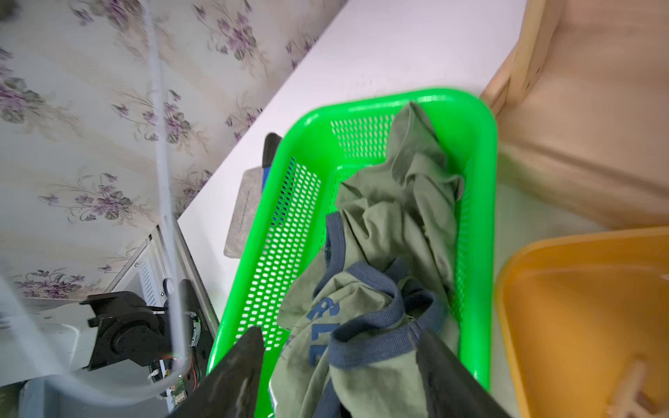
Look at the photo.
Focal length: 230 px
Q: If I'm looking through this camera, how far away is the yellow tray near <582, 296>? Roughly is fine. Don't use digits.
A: twenty-two centimetres
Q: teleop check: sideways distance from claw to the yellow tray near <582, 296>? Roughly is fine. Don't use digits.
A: twenty-three centimetres to the right
